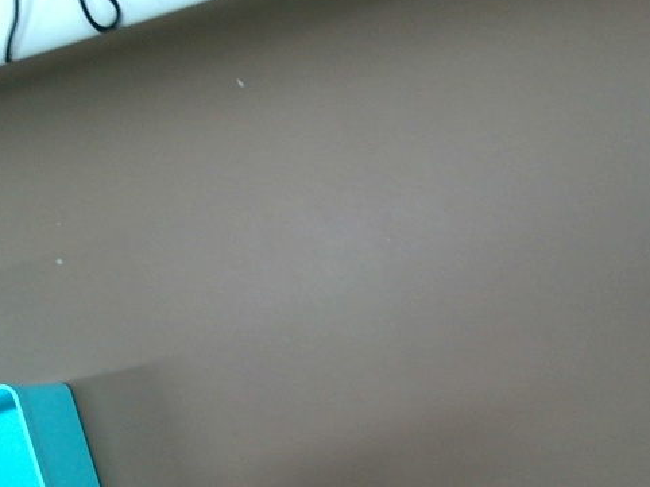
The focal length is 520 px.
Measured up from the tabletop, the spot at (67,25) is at 3.0 cm.
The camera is 56.6 cm above the tabletop.
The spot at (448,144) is 0.0 cm above the tabletop.
